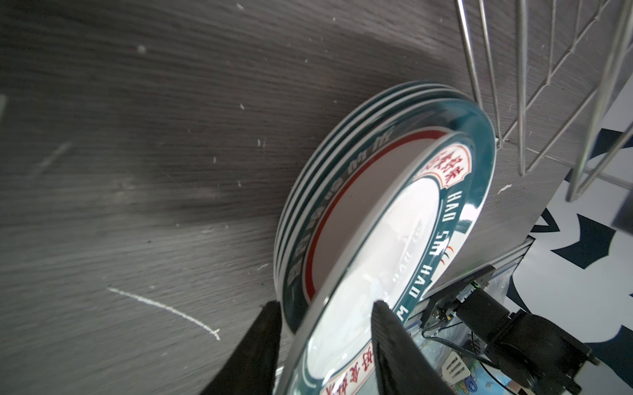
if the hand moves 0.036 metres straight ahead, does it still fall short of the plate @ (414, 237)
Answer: Yes.
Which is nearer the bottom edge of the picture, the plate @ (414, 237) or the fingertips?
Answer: The fingertips.
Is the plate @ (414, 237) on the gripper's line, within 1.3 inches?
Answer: No.
